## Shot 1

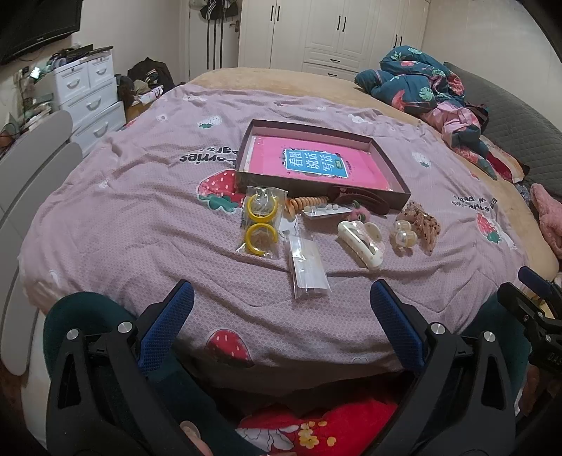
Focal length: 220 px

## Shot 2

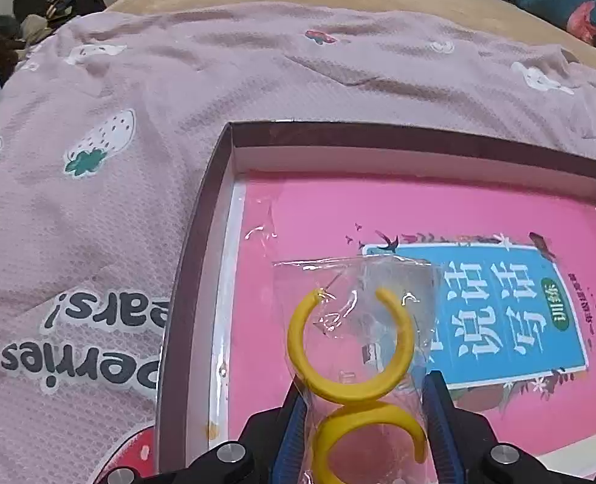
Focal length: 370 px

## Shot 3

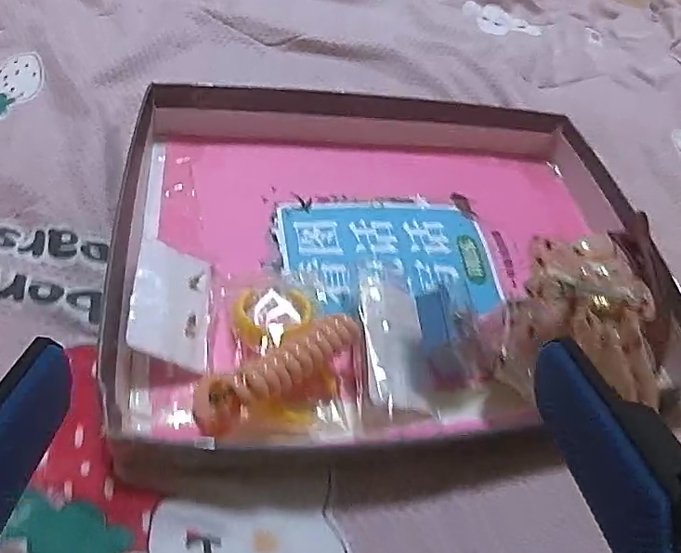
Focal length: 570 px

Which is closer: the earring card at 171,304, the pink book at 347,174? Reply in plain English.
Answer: The closer one is the earring card.
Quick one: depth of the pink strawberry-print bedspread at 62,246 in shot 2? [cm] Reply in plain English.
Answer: 19.4 centimeters.
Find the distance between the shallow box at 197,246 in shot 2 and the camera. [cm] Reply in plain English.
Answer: Close to 16.7 centimeters.
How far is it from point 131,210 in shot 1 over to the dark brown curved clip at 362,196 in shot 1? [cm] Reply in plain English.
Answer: It's about 35.6 centimeters.
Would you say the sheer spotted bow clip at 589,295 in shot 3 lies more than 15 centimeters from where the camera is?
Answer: Yes.
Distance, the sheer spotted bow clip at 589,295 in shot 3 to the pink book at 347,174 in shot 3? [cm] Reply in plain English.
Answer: Around 17.5 centimeters.
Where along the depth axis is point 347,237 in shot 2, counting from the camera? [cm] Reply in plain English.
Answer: I'd estimate 20.6 centimeters.
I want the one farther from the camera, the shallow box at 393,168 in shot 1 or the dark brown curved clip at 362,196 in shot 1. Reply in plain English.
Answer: The shallow box is deeper.
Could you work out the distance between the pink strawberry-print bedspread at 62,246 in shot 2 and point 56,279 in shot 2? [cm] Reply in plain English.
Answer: Approximately 2.3 centimeters.
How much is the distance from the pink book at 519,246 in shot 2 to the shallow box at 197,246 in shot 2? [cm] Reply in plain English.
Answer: approx 18.4 centimeters
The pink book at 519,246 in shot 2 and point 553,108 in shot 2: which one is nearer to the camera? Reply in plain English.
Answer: the pink book at 519,246 in shot 2
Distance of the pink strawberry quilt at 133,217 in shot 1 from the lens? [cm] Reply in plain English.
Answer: It's roughly 26.2 centimeters from the lens.
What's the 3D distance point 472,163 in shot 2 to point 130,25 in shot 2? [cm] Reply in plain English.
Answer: About 51.2 centimeters apart.
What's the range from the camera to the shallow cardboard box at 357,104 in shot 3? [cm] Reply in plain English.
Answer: About 36.1 centimeters from the camera.
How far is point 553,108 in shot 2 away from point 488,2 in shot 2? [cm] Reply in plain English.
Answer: approx 77.5 centimeters
